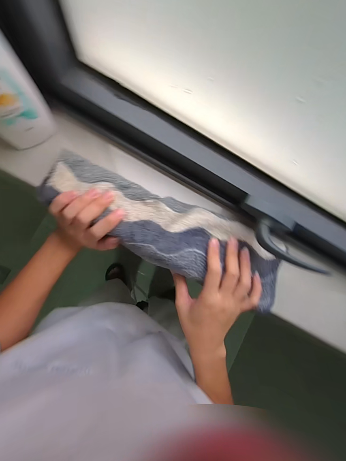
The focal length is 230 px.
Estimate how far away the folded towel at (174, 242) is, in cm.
32.7
